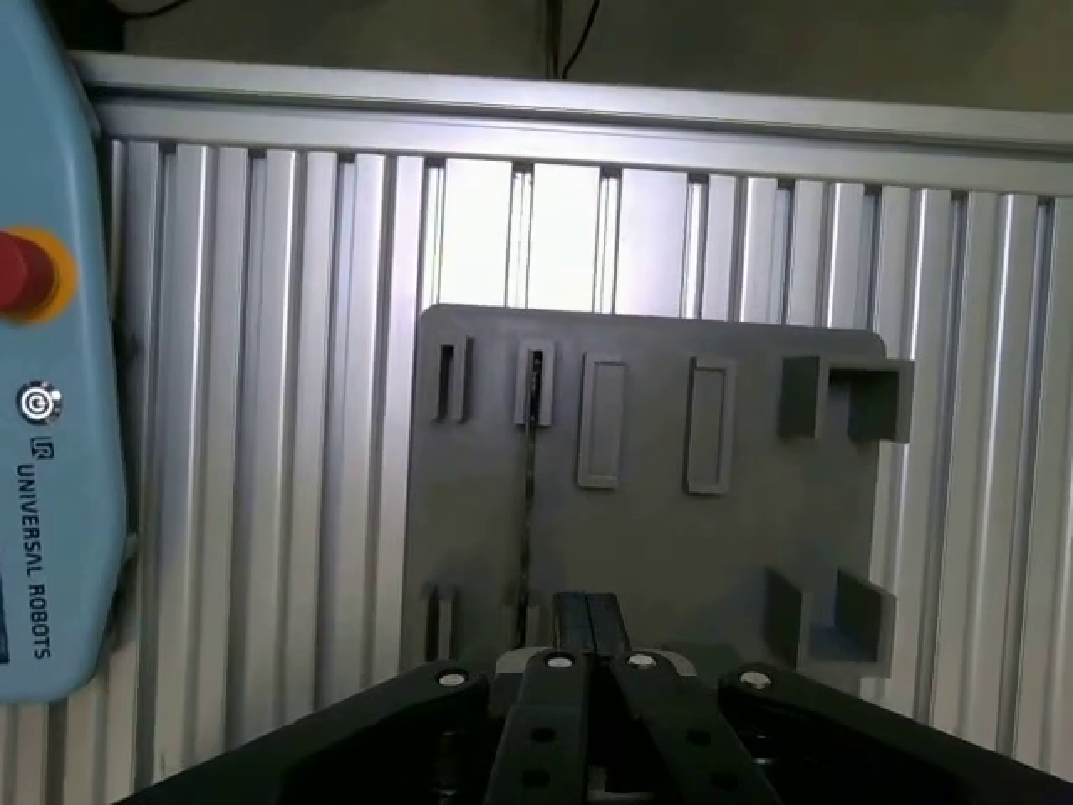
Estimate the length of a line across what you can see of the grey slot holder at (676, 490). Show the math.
Actual span: about 20.7 cm
Edge pixels: (410, 484), (872, 512)
Span in the image = sqrt((872 - 410)^2 + (512 - 484)^2) = 463 px
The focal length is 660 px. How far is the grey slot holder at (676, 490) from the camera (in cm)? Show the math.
Distance = focal length * actual span / span in the image = 660 * 20.7 / 463 = 29.5 cm
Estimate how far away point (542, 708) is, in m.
0.09
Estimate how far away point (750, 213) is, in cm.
29.8
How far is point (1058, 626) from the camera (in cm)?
30.5
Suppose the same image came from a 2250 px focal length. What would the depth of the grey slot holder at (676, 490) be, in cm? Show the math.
Distance = focal length * actual span / span in the image = 2250 * 20.7 / 463 = 100.6 cm
